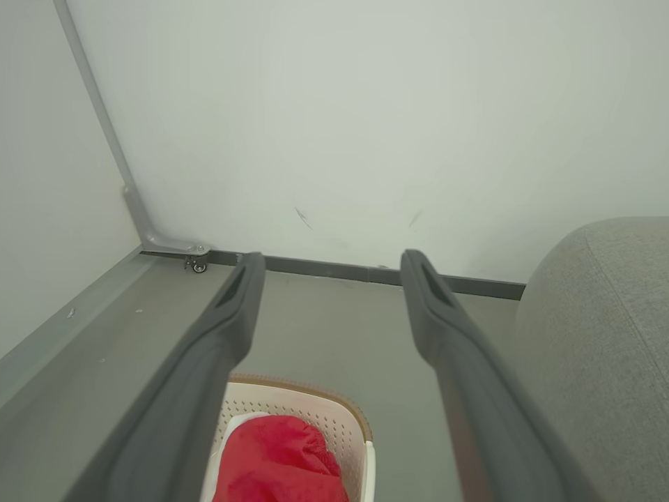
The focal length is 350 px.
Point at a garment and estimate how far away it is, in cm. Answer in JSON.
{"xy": [281, 468], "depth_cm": 42.5}
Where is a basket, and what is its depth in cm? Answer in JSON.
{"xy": [274, 396], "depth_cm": 50.0}
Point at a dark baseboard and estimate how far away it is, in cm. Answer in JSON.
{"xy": [355, 272], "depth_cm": 87.3}
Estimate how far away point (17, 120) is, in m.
0.66
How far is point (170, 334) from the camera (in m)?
0.79
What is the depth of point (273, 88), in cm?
68.6
